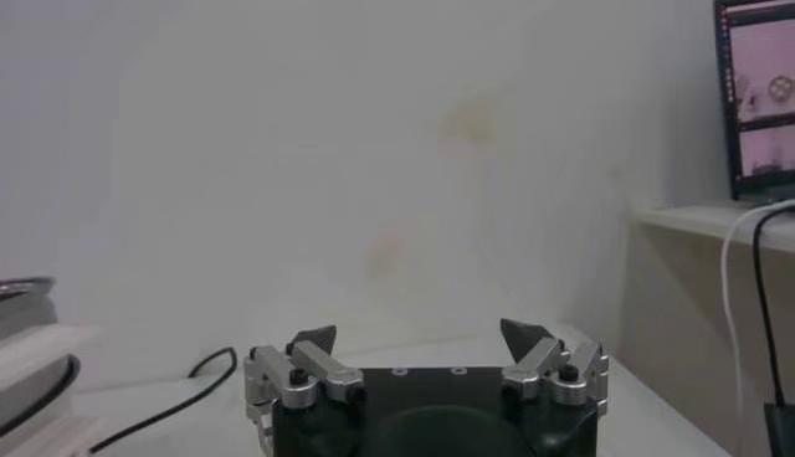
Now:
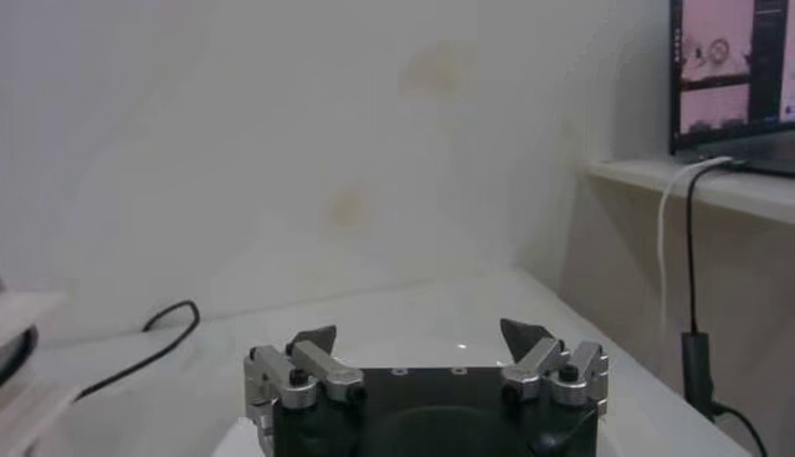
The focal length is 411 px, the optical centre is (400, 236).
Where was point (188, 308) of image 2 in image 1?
[228, 355]
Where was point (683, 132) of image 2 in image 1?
[746, 175]
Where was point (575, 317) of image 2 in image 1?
[630, 378]
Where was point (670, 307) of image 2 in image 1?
[756, 374]
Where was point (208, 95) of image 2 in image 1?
[258, 153]
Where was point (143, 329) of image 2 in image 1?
[188, 376]
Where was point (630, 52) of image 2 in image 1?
[678, 97]
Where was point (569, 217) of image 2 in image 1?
[623, 269]
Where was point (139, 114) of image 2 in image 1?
[199, 173]
